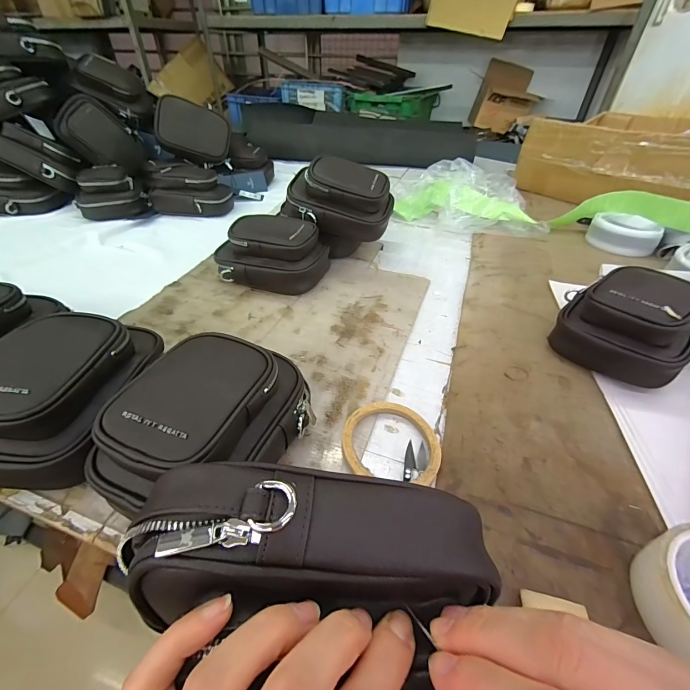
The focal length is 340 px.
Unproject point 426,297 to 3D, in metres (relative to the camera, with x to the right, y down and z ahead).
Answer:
(0.132, -0.077, 0.551)

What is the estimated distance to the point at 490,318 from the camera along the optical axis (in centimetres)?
49.6

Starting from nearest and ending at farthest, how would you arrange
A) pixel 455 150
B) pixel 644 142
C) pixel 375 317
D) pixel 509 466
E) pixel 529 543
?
pixel 529 543 → pixel 509 466 → pixel 375 317 → pixel 644 142 → pixel 455 150

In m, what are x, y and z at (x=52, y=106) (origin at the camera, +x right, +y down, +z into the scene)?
(-0.657, -0.536, 0.763)

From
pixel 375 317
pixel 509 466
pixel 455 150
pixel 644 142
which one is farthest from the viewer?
pixel 455 150

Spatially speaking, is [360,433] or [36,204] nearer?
[360,433]

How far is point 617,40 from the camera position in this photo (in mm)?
1570

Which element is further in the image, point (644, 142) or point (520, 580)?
point (644, 142)

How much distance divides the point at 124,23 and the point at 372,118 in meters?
1.504

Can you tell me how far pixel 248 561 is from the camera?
0.141m

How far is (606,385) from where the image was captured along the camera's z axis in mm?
386

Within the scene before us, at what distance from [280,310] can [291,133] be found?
0.972 metres

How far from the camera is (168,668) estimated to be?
124 mm

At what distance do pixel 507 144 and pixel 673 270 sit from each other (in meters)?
1.473

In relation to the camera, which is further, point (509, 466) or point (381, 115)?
point (381, 115)

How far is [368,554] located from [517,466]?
0.213 m

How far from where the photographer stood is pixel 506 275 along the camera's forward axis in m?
0.587

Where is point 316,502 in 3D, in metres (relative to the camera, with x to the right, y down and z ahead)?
(-0.013, 0.073, 0.157)

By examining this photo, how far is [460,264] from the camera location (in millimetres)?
647

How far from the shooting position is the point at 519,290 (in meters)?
0.548

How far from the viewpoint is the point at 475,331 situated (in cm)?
47.7

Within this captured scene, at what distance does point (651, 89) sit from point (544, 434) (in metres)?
1.961

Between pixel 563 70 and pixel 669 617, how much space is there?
257.9 cm
